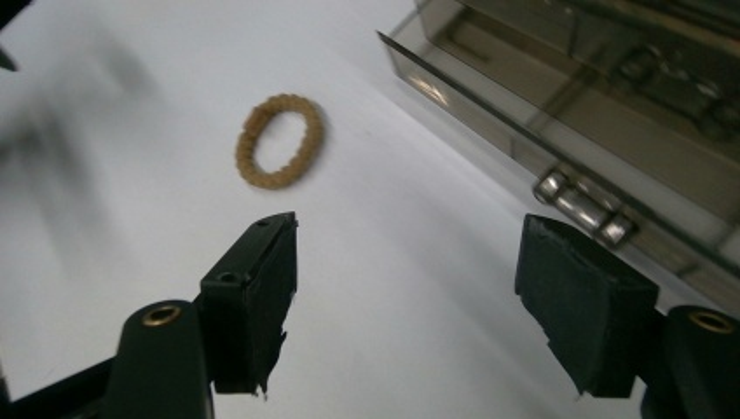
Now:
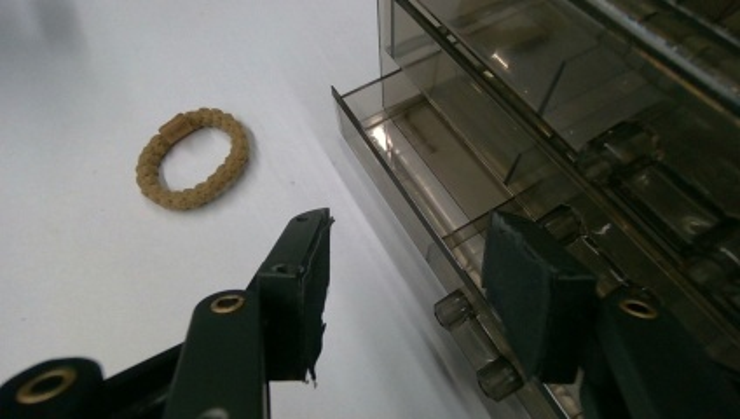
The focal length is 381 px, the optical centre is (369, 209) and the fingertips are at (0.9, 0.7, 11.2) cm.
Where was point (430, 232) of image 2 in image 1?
[509, 127]
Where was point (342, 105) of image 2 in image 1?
[393, 45]
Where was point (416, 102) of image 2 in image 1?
[457, 20]
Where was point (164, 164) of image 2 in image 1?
[255, 155]
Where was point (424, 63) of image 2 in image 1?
out of view
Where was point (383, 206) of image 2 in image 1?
[457, 126]
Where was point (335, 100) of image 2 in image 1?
[384, 43]
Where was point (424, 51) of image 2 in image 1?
out of view
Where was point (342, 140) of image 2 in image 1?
[400, 81]
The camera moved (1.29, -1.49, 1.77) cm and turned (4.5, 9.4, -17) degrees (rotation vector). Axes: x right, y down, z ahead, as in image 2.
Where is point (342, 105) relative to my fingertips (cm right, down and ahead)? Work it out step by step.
Same point in image 1: (393, 45)
Lens distortion: small
With the camera's turn undone = (393, 45) rotated by (-4.5, -9.4, 17) degrees = (372, 84)
Parallax in x = 372 - 342 = 30 px
Pixels from centre = 372 - 369 = 3 px
Depth = (focal length · move right - pixels from centre · move ahead) / parallax = (381 · 1.29 - 3 · 1.77) / 30 = (491.49 - 5.31) / 30 = 486.18 / 30 = 16.2 cm
Right of the camera = (x - centre x) · depth / focal length = (342 - 369) · 16.2 / 381 = -1.1 cm
Down from the camera = (y - centre y) · depth / focal length = (105 - 209) · 16.2 / 381 = -4.4 cm
From the fingertips = (right, down, depth) - fingertips = (-1.1, -4.4, 16.2) - (0.9, 0.7, 11.2) = (-2.0, -5.1, 5.0) cm
Between the fingers? no
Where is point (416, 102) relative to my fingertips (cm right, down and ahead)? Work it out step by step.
Same point in image 1: (457, 20)
Lens distortion: small, but there's too little parallax to triangulate reliably
Depth ≈ 19.3 cm
Right of the camera = (x - centre x) · depth / focal length = (416 - 369) · 19.3 / 381 = 2.4 cm
Down from the camera = (y - centre y) · depth / focal length = (102 - 209) · 19.3 / 381 = -5.4 cm
From the fingertips = (right, down, depth) - fingertips = (2.4, -5.4, 19.3) - (0.9, 0.7, 11.2) = (1.5, -6.1, 8.1) cm
Between the fingers? no
